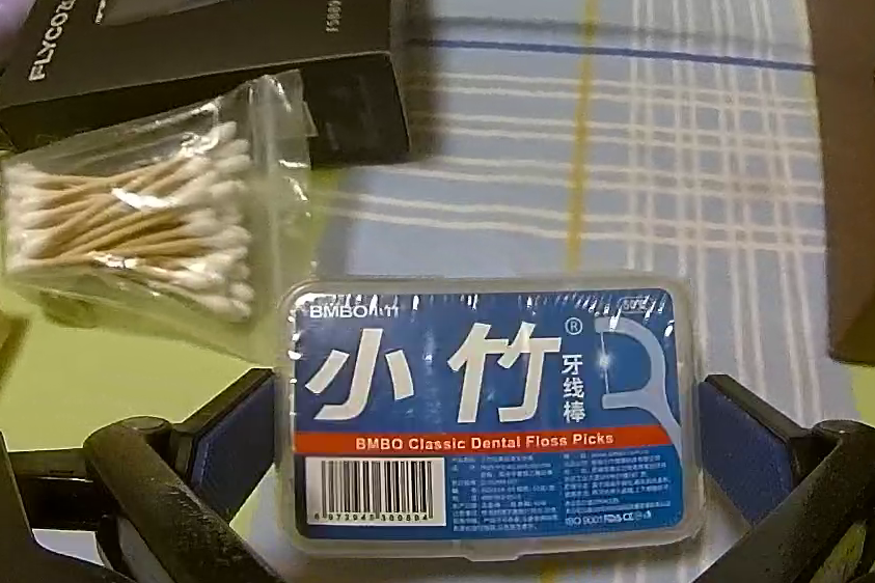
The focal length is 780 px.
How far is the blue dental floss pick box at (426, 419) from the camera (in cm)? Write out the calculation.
Actual span: about 7.0 cm
Opposite edges: (283, 423), (692, 414)
Span in pixels = sqrt((692 - 283)^2 + (423 - 414)^2) = 409 px
Depth = focal length * actual span / span in pixels = 780 * 7.0 / 409 = 13.3 cm
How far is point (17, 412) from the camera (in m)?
0.183
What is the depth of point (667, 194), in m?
0.219
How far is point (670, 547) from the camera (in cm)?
15.0
